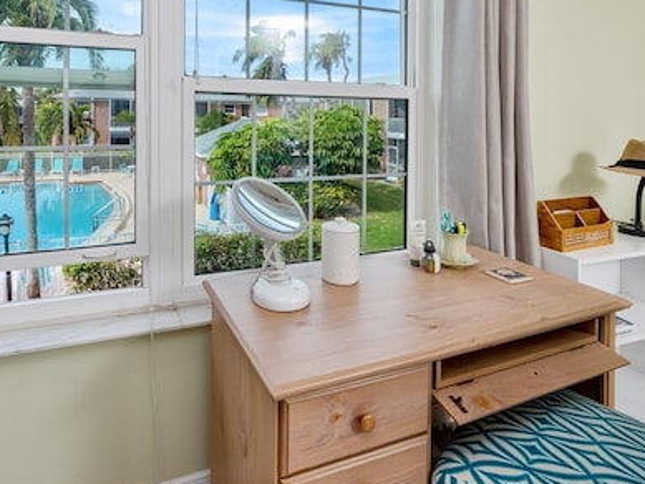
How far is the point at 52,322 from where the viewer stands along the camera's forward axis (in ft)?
4.57

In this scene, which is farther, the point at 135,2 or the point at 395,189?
the point at 395,189

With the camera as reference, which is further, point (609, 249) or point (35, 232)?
point (609, 249)

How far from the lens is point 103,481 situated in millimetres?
1483

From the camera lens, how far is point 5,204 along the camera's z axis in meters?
1.32

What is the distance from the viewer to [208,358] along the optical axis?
1581 millimetres

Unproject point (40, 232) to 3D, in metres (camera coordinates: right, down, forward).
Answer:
(-0.86, -0.03, 1.38)

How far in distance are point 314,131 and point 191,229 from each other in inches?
22.8

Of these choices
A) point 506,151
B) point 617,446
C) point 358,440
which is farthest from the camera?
point 506,151

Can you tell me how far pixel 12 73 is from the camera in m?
1.26

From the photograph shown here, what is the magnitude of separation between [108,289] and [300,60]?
1034 millimetres

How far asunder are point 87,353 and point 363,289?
0.84 metres

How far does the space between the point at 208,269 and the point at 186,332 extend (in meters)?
0.23

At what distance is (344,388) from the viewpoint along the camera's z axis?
98 cm

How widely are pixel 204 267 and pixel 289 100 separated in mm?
663

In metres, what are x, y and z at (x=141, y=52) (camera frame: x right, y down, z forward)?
(-0.56, -0.59, 1.39)

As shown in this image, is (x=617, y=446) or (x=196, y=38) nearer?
(x=617, y=446)

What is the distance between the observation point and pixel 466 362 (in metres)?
1.22

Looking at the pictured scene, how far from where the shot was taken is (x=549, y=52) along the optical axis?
2.14 metres

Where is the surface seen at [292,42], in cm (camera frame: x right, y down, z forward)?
(-11, -72, 167)

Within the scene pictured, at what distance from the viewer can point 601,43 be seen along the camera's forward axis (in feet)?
7.54

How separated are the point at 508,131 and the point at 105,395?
1663 millimetres

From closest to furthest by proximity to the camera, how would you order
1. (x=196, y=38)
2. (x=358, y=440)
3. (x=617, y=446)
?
1. (x=358, y=440)
2. (x=617, y=446)
3. (x=196, y=38)
